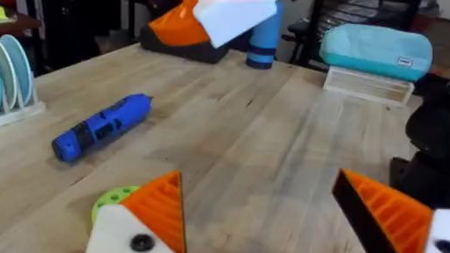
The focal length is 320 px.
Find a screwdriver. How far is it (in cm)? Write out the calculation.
Pixel: (102, 129)
Endpoints: (95, 114), (110, 138)
Span in pixels = √((110 − 95)² + (138 − 114)²) = 28 px
Physical span ≈ 4.4 cm
Distance = focal length × physical span ÷ span in pixels = 320 × 4.4 ÷ 28 = 50.3 cm
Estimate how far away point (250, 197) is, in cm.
43.4
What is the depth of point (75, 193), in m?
0.410
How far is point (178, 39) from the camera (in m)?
0.257
